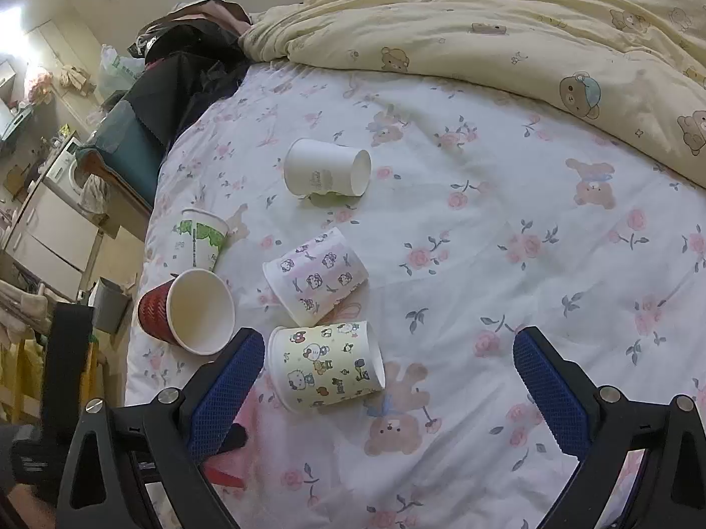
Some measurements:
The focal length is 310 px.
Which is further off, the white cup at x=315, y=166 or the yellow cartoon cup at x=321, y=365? white cup
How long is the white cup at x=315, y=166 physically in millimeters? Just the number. 98
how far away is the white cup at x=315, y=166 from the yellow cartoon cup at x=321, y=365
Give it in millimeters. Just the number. 208
